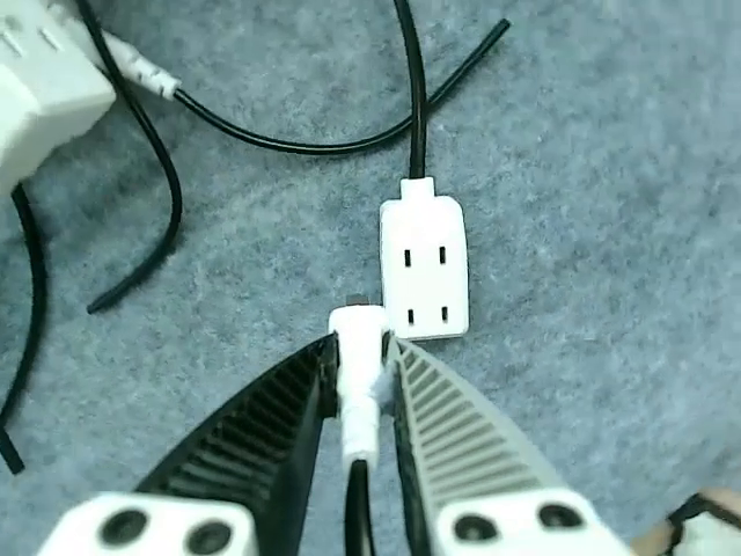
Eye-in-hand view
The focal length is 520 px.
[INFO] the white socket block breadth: 30 millimeters.
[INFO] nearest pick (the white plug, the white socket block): The white plug.
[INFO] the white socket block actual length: 57 millimeters.
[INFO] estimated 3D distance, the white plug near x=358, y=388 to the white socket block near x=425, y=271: 68 millimeters.
